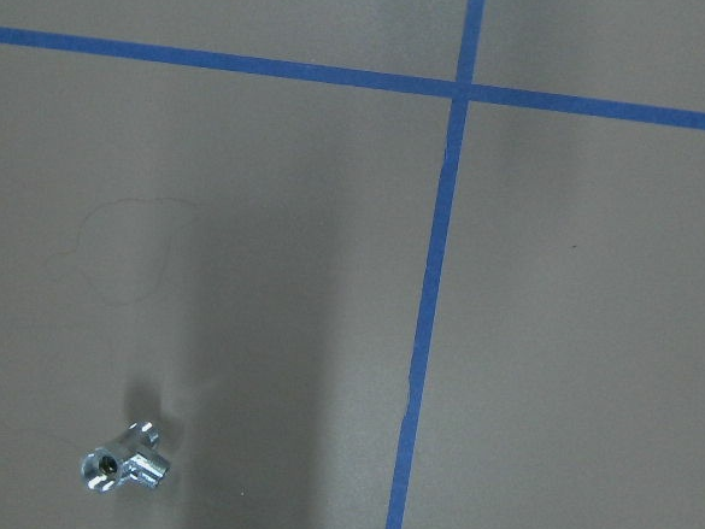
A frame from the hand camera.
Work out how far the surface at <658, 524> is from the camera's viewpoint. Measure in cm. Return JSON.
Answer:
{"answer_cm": 34}
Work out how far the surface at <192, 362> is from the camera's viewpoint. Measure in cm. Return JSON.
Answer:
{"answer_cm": 36}
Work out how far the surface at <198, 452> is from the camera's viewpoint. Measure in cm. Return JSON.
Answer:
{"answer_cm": 36}
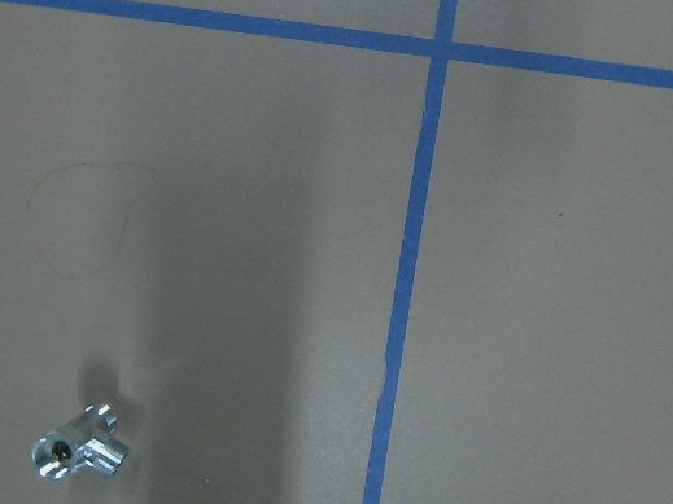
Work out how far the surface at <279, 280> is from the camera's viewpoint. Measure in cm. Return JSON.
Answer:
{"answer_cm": 35}
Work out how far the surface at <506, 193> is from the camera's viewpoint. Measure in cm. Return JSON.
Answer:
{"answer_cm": 35}
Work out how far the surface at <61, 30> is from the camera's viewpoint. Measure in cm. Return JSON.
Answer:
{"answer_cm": 35}
